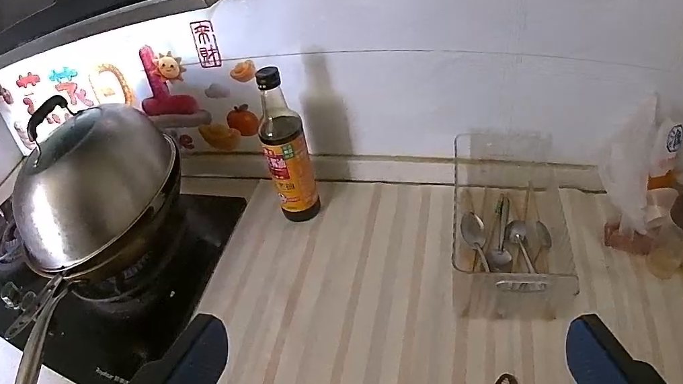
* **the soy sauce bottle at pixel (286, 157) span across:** 2.5 in
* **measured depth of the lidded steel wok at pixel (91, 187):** 16.6 in
